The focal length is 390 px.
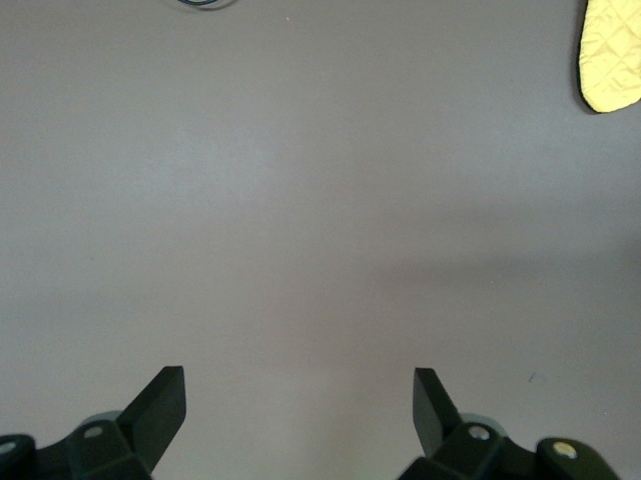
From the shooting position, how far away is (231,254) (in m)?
0.62

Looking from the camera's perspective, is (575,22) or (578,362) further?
(578,362)

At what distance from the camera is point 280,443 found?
67.0cm

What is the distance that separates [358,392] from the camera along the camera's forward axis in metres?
0.65

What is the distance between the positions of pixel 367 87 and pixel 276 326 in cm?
40.0

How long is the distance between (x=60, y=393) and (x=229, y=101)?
0.58 meters

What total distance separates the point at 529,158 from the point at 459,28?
218 mm

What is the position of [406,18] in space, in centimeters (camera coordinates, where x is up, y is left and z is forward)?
(33.0, -12.0, 56.3)

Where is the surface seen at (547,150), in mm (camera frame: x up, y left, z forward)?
(142, -337, 581)

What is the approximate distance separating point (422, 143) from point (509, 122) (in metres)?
0.13

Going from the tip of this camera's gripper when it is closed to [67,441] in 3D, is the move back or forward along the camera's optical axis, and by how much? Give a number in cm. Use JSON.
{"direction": "back", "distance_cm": 6.5}

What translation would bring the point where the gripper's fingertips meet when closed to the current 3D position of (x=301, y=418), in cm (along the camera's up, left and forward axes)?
(-23.6, 2.7, 49.7)

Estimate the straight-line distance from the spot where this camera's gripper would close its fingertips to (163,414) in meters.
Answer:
0.06

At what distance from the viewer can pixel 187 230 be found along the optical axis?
2.037 feet

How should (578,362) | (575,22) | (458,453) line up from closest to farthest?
(458,453) < (575,22) < (578,362)

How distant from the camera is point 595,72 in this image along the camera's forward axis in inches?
21.55

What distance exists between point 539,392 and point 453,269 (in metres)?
0.26

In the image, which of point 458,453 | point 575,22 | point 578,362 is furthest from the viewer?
point 578,362

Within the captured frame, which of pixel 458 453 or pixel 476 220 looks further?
pixel 476 220

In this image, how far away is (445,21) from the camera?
0.56 m

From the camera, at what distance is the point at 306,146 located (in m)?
0.59

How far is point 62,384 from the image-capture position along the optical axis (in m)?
0.67

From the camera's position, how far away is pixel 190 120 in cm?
59.6

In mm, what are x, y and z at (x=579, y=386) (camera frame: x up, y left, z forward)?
(-234, -421, 633)

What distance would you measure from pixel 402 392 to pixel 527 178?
396mm

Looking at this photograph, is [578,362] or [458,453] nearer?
[458,453]

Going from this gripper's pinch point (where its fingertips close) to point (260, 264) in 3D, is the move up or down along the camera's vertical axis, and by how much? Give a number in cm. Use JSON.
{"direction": "up", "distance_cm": 3.0}
